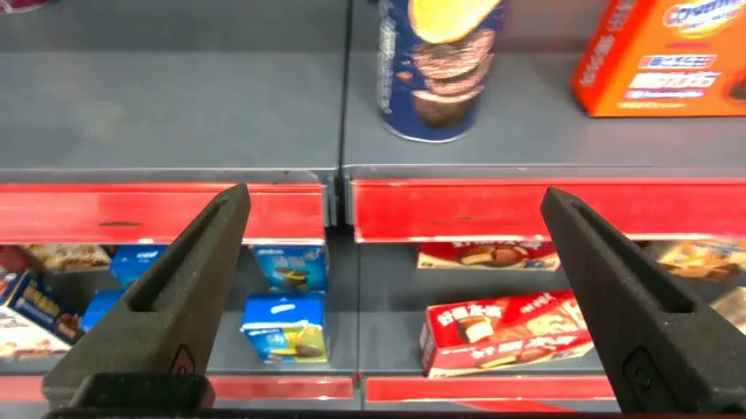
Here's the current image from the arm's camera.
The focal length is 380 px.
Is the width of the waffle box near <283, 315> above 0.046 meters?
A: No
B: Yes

B

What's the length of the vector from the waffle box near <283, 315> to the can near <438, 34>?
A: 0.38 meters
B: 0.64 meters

A

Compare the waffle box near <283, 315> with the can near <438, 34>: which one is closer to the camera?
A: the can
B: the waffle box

A

